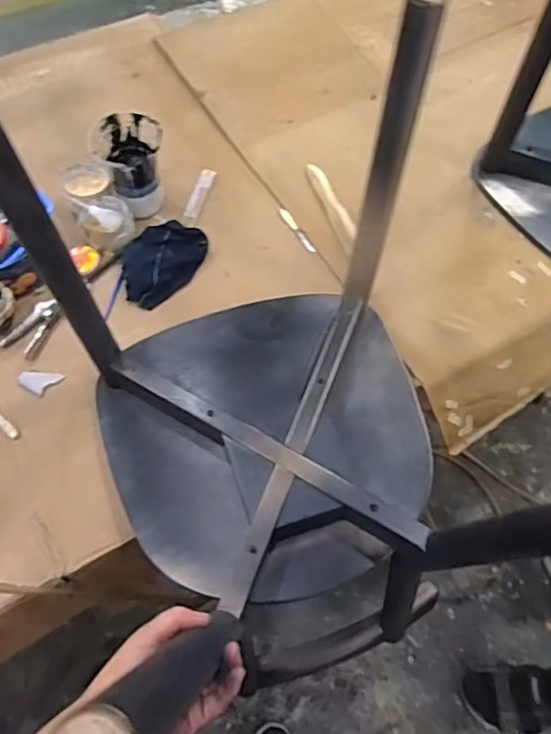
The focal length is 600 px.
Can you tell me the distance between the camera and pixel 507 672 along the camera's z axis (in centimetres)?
126.5

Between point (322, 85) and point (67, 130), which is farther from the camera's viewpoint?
point (322, 85)

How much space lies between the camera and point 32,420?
2.774 ft

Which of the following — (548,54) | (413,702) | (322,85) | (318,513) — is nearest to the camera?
(318,513)

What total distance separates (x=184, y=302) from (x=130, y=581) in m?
0.42

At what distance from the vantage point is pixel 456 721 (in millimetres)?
1273

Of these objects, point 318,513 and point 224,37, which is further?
point 224,37

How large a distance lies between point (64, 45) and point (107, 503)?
848 mm

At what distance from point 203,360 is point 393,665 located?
852 millimetres

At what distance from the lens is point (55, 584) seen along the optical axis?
77.1cm

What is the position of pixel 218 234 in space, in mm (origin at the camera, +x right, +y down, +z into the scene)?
(-94, -222, 973)

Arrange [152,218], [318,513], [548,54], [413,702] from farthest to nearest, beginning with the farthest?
[413,702] → [152,218] → [548,54] → [318,513]

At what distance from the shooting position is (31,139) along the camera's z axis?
98.3cm

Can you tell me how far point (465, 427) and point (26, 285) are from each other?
710 mm

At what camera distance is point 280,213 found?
0.99 meters

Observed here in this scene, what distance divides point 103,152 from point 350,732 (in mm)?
1188

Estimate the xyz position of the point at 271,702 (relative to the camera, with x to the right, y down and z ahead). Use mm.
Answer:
(-9, 673, 1277)

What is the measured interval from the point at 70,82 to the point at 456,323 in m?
0.79

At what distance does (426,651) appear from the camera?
4.317 ft

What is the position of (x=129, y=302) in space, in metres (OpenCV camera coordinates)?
(-0.226, -0.102, 0.912)

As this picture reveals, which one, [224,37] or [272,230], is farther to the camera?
[224,37]

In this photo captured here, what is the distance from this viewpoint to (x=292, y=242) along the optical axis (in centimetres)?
97.4

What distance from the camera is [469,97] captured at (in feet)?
3.71
